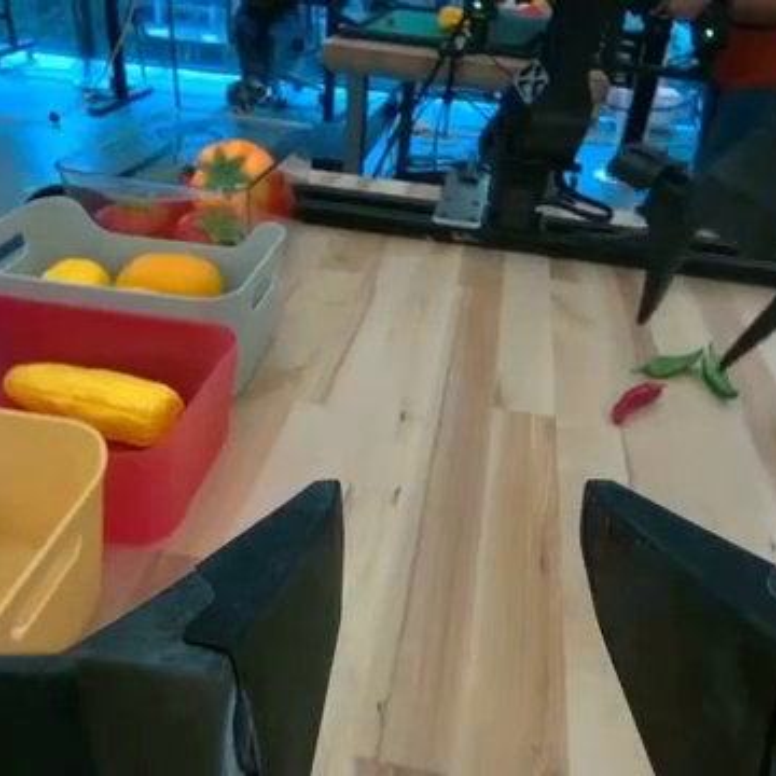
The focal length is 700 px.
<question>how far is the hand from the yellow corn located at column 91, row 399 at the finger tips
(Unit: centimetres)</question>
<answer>Roughly 34.4 centimetres.</answer>
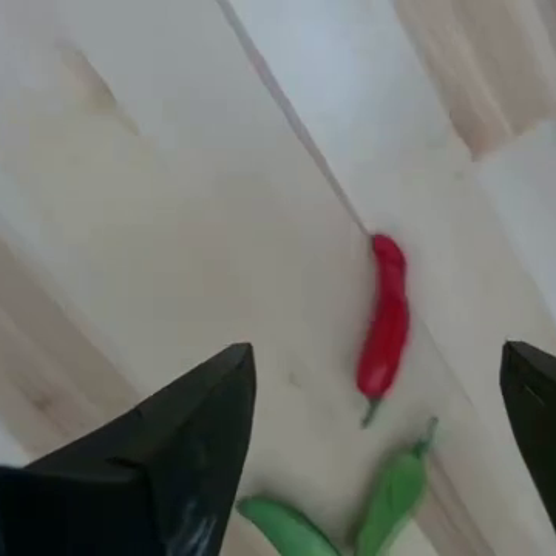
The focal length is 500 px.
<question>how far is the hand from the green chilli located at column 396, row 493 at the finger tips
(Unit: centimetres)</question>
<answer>Roughly 9.6 centimetres.</answer>
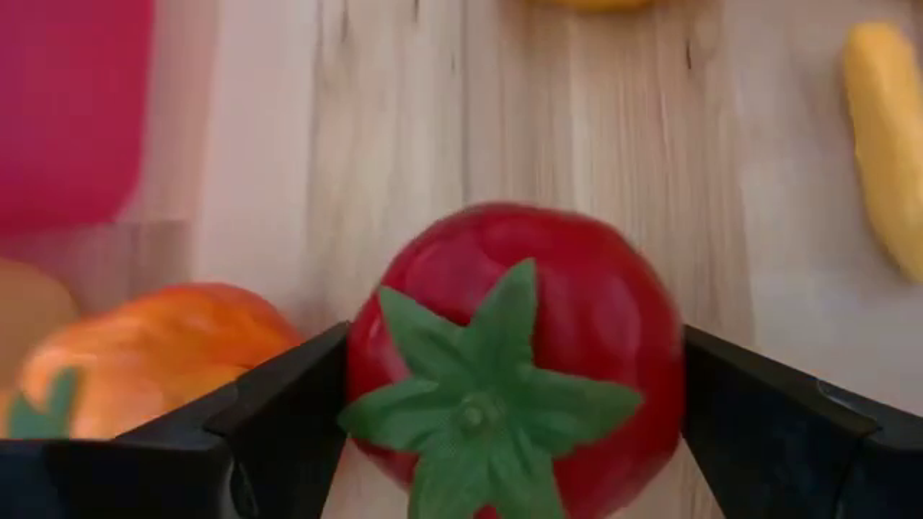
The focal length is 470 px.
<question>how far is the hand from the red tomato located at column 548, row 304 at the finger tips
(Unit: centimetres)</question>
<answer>Roughly 4.0 centimetres.</answer>
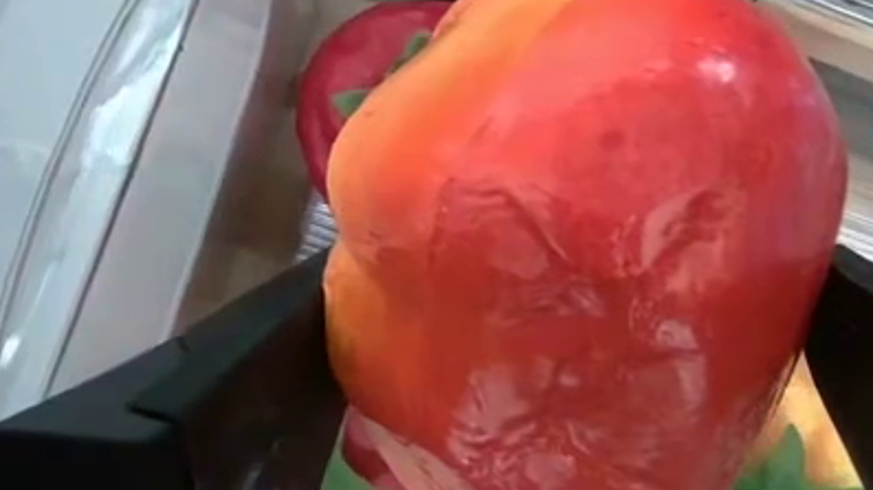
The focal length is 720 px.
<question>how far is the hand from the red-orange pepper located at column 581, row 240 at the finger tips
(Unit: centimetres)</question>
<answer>Roughly 3.7 centimetres.</answer>
